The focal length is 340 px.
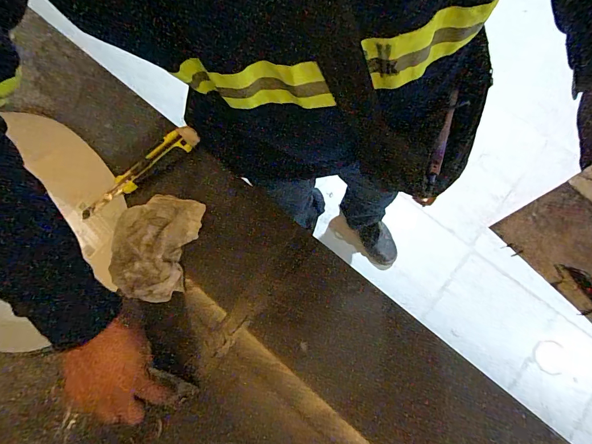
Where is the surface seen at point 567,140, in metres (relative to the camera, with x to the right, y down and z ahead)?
(0.977, -0.294, 1.227)

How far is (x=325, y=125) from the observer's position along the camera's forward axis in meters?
0.492

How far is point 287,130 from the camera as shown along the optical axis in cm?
51.3

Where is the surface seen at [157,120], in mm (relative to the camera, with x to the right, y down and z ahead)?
(-235, -171, 577)

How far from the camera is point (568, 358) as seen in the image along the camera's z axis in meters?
1.138

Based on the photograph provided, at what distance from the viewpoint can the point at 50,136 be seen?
66.2cm

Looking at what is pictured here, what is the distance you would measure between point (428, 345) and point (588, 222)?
0.295m

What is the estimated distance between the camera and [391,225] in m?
1.545

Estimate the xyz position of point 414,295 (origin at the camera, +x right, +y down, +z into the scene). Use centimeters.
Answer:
(47.2, 29.5, 136.0)

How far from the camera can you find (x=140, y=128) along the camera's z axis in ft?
1.878

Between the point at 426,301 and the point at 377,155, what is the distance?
3.410 feet

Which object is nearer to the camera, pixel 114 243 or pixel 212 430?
pixel 212 430

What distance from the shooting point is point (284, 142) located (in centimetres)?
51.3

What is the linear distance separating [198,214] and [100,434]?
0.309 metres

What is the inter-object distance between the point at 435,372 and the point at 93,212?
0.542 metres

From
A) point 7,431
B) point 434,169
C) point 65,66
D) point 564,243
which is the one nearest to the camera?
point 564,243

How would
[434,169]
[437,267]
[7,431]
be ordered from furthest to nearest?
[437,267] > [7,431] > [434,169]

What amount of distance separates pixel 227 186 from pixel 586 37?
43.9 cm

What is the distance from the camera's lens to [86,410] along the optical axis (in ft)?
1.487

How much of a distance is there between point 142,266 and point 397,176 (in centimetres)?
37.1

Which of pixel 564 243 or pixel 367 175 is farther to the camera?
pixel 367 175

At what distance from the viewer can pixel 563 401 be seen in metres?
1.145
